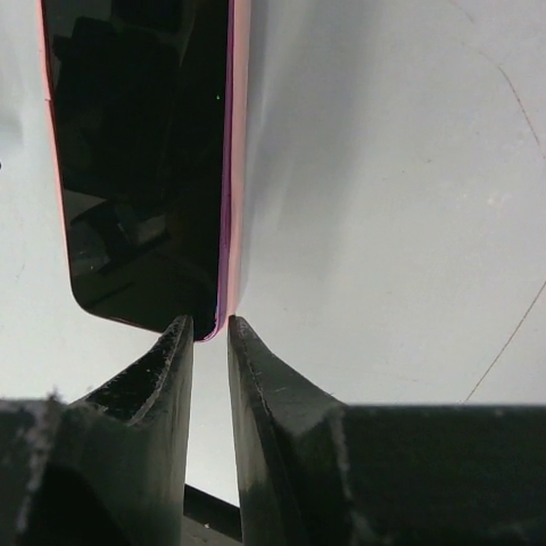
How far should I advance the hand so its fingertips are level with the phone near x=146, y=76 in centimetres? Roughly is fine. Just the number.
7
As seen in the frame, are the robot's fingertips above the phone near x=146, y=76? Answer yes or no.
No
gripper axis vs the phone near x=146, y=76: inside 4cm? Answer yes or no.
No
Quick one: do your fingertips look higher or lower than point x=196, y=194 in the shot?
Lower
